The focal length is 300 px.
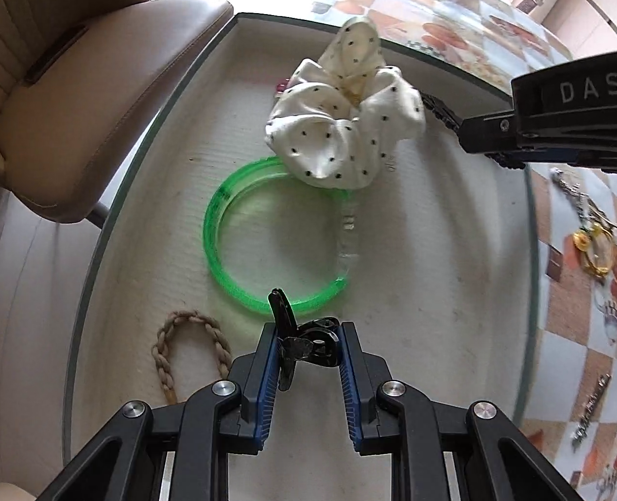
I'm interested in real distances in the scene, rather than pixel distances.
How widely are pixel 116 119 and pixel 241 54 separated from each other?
24.6 centimetres

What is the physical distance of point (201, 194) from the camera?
15.1cm

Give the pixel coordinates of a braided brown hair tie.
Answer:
[188, 350]

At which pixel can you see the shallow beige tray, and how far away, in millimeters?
(151, 151), 127 millimeters

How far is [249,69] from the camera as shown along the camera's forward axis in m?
0.178

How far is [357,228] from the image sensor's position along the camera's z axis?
15.3 cm

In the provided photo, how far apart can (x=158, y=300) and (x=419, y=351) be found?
0.134 meters

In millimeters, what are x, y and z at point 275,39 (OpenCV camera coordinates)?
(-23, -148, 171)

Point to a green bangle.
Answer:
(229, 258)

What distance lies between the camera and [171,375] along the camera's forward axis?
0.125 metres

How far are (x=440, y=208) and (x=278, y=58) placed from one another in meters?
0.151

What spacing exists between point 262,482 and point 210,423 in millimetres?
90

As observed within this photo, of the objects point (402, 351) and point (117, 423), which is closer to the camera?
point (117, 423)

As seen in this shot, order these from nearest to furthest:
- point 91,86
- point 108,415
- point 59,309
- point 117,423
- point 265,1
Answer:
point 117,423, point 108,415, point 265,1, point 91,86, point 59,309

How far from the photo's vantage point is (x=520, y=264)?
140mm

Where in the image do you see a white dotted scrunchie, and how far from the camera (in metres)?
(346, 132), 0.123 metres

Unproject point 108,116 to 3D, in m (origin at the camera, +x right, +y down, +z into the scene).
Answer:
(-0.267, -0.180, 0.306)

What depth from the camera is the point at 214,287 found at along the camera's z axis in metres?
0.139

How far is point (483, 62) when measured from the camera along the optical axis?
22.4 centimetres

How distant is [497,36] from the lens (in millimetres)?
249

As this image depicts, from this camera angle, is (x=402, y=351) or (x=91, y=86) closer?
(x=402, y=351)
